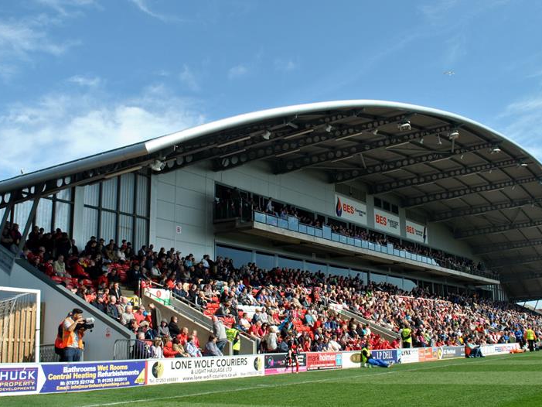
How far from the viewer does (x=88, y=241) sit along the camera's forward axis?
25.2 m

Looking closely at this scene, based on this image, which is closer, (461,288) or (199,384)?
(199,384)

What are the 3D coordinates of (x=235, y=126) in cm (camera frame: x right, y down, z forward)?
(-134, -289, 2373)

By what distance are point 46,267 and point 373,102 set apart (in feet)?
51.4

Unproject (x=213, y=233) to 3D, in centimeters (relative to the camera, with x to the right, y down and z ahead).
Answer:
(-285, 148, 3142)

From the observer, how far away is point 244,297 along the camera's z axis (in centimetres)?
2648

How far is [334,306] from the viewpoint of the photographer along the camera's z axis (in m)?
32.2

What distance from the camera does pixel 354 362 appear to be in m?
23.2

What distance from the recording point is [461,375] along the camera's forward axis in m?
15.6

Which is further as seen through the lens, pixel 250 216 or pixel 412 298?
pixel 412 298

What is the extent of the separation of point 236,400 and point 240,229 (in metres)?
20.0

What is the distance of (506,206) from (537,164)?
7.63 meters

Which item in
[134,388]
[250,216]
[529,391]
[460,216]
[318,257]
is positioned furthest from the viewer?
[460,216]

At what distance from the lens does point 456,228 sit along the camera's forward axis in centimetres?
5682

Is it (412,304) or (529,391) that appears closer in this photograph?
(529,391)

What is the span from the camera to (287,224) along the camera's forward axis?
109 feet

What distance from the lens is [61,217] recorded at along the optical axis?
2448cm

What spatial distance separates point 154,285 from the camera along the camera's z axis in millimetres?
23119

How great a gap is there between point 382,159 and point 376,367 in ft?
64.6

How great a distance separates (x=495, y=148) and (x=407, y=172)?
7151 mm

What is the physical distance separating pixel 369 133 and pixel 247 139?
762cm

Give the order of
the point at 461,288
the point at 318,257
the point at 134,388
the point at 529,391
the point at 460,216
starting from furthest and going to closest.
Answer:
the point at 461,288 > the point at 460,216 > the point at 318,257 > the point at 134,388 > the point at 529,391

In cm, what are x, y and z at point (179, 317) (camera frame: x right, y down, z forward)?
(-314, 393, 2176)
